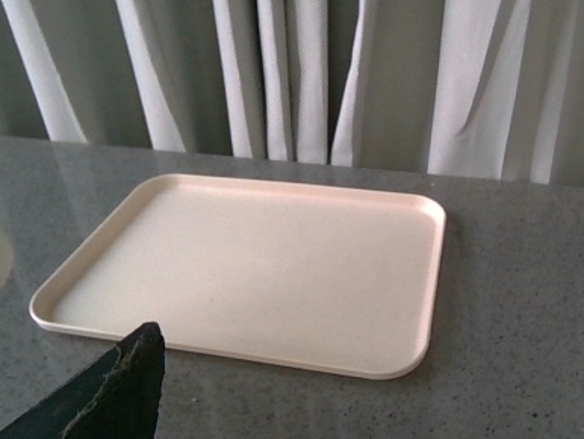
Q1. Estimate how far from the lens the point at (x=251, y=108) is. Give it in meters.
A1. Roughly 0.649 m.

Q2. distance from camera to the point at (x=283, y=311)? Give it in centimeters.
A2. Around 46.8 cm.

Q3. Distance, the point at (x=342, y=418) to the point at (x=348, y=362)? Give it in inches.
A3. Best guess: 1.8 in.

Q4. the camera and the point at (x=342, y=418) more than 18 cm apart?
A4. yes

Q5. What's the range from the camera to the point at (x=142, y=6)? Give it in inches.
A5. Somewhere near 24.0 in.

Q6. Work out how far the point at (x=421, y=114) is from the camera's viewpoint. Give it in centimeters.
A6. Depth: 61.7 cm.

